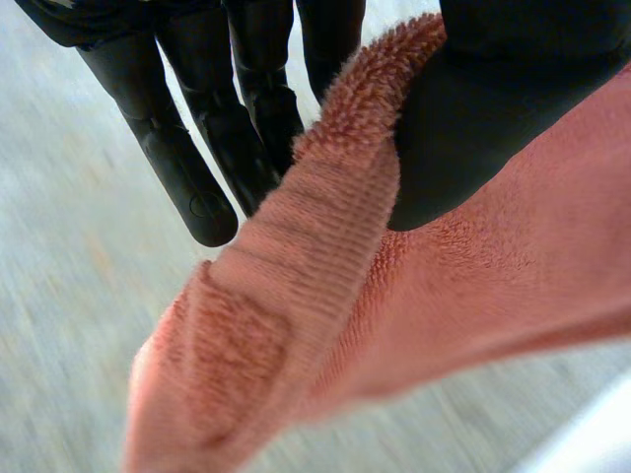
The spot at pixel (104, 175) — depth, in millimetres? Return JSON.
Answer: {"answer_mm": 601}
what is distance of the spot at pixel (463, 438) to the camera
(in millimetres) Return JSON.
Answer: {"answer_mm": 561}
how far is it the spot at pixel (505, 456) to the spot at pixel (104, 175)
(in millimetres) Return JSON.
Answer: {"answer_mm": 741}
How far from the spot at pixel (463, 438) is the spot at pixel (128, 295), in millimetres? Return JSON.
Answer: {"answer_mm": 532}
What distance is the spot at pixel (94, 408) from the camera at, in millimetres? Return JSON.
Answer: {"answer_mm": 521}
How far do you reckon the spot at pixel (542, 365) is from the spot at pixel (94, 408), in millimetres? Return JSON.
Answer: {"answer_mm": 662}
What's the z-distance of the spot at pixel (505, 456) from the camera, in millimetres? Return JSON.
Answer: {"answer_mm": 564}
